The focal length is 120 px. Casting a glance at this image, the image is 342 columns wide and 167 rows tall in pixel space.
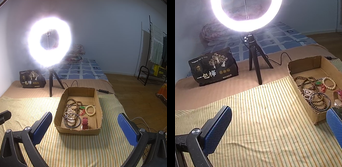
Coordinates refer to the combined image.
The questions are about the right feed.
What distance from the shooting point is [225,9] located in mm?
355

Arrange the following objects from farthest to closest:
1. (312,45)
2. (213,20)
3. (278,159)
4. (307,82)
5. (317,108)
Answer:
(213,20)
(312,45)
(307,82)
(317,108)
(278,159)

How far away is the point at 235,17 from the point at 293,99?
36.4cm

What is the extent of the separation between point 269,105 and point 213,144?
314mm

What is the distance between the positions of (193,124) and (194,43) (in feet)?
2.78

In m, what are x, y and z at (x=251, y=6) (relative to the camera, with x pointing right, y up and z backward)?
(-0.036, 0.264, -0.337)

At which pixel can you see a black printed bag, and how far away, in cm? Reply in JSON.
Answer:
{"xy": [213, 69], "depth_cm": 53.1}

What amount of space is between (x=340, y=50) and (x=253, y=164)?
4.976 ft

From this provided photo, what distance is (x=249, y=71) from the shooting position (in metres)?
0.58

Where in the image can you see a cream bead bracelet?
(329,83)

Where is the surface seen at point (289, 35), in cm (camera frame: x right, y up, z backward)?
(26.4, 42.7, -93.0)

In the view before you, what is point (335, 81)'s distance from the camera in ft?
1.22

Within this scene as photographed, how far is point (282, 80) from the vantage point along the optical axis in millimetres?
465

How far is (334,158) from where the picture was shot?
19.6 cm

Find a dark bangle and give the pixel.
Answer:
[320, 104]

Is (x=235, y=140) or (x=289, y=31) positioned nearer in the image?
(x=235, y=140)

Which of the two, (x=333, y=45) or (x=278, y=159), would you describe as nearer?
(x=278, y=159)

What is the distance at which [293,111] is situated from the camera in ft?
1.11

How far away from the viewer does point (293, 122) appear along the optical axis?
1.021 ft

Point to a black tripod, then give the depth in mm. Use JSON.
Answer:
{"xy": [255, 61], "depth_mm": 465}

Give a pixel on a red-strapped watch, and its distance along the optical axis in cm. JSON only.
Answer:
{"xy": [341, 97], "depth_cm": 26.1}

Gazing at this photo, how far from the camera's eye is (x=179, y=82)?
62.8 cm
